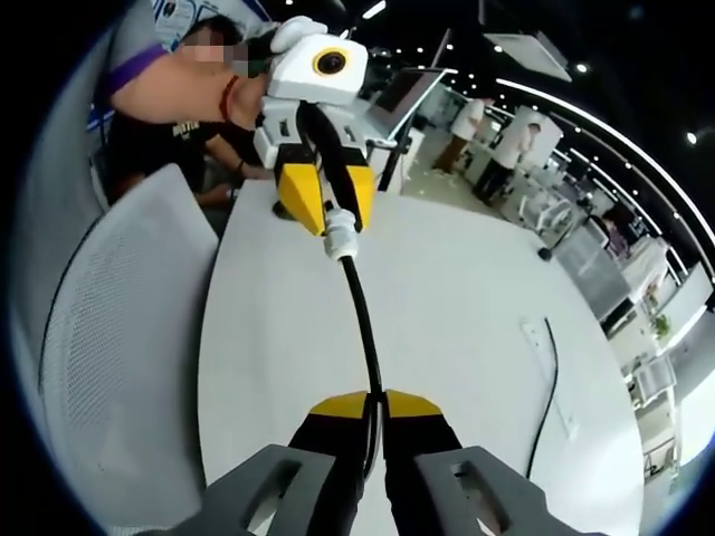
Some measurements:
Tell me which of point (x=258, y=134) and point (x=444, y=168) sits nearer to the lens. point (x=258, y=134)
At what distance from the camera does point (x=218, y=384) appear? In inches, please. Leave out the unit. 8.3
What's the depth to point (x=330, y=76)? In inches, please. Leave out the unit. 5.4
